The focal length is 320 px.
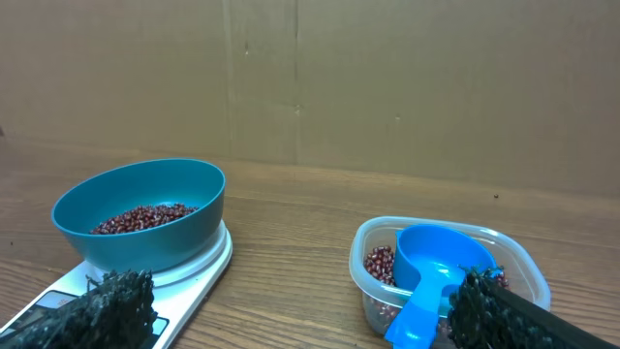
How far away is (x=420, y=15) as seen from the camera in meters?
0.507

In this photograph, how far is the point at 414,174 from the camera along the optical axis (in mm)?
608

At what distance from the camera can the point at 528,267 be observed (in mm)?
266

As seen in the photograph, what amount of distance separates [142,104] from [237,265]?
494 millimetres

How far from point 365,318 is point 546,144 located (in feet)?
1.514

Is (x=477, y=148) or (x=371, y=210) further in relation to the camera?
(x=477, y=148)

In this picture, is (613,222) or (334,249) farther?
(613,222)

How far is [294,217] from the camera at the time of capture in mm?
474

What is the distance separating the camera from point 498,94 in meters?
0.524

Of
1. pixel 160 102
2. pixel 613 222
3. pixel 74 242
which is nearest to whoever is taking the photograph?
pixel 74 242

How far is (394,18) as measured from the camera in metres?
0.518

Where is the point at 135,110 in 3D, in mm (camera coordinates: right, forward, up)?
(-386, 700, 141)

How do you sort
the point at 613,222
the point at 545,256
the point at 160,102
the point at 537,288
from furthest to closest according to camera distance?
the point at 160,102, the point at 613,222, the point at 545,256, the point at 537,288

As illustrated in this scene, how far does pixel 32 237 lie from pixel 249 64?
0.435 meters

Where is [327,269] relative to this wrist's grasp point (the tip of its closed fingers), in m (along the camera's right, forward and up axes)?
(0.024, 0.275, -0.079)

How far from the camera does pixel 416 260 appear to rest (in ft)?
1.064

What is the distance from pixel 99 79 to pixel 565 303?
2.908 ft

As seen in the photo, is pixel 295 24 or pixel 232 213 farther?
pixel 295 24

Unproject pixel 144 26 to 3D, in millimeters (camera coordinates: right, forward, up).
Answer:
(-324, 621, 292)

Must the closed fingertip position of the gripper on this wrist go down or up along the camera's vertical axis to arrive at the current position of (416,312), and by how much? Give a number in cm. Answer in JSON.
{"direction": "down", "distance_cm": 6.2}

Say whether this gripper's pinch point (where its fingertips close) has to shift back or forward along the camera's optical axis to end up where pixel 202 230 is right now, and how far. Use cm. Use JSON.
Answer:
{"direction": "forward", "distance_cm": 21.9}

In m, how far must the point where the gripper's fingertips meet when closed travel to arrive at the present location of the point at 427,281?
0.188

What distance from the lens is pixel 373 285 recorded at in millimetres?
253

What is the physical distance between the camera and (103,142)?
0.754 meters

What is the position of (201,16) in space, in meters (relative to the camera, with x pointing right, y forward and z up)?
(-0.199, 0.590, 0.295)

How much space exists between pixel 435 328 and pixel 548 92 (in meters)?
0.492

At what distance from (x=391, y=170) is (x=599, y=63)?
1.155ft
